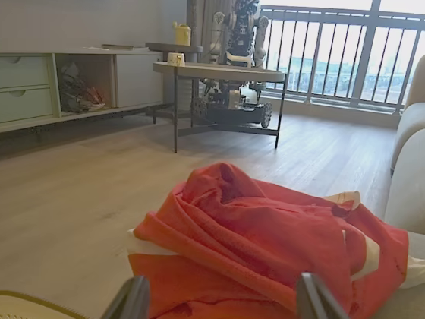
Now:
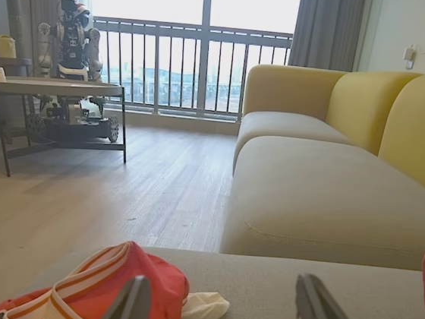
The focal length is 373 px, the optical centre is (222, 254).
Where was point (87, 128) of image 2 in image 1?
[243, 113]
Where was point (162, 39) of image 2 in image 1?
[326, 27]
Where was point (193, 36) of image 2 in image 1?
[359, 23]
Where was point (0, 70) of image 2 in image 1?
[181, 55]
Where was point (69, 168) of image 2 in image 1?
[225, 149]
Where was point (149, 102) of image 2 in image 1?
[302, 90]
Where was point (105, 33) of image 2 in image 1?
[270, 21]
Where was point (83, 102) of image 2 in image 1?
[243, 88]
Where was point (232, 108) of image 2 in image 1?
[392, 99]
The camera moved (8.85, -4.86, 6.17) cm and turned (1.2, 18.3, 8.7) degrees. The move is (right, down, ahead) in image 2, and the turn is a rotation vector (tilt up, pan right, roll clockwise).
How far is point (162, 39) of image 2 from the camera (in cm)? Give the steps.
In image 1: (326, 27)
Lens distortion: small
With the camera's turn undone = (326, 27) rotated by (-1.2, -18.3, -8.7) degrees = (171, 39)
Disparity in x = 171 - 162 = 9 px, too small to triangulate
Depth ≈ 368.5 cm
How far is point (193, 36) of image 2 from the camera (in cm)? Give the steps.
In image 1: (359, 23)
Lens distortion: small
With the camera's turn undone = (359, 23) rotated by (-1.2, -18.3, -8.7) degrees = (201, 36)
Disparity in x = 201 - 193 = 8 px, too small to triangulate
Depth ≈ 365.0 cm
